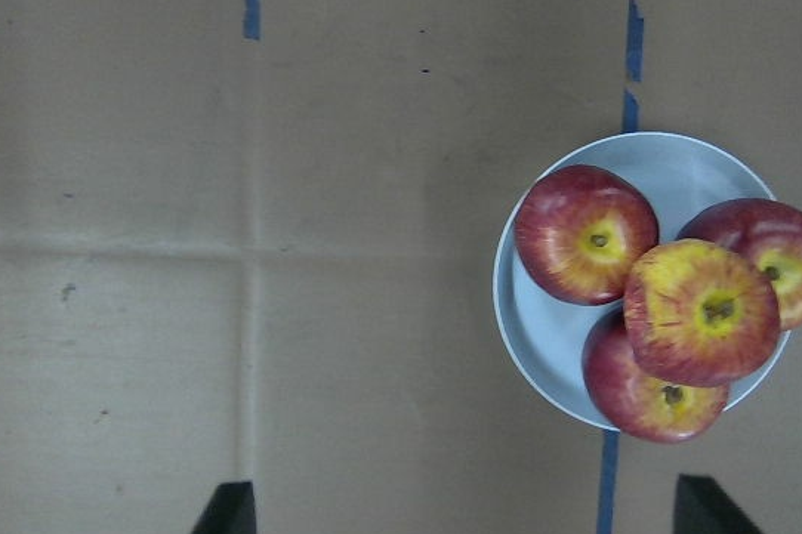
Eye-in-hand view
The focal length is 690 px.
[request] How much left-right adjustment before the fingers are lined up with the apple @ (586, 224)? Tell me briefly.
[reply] Something like 8.0cm to the right.
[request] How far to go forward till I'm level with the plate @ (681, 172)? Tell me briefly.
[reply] 27.6cm forward.
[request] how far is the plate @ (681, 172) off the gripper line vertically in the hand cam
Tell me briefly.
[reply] About 7.7cm up.
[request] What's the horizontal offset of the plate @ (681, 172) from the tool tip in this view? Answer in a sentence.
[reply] I'd say 15.4cm to the right.
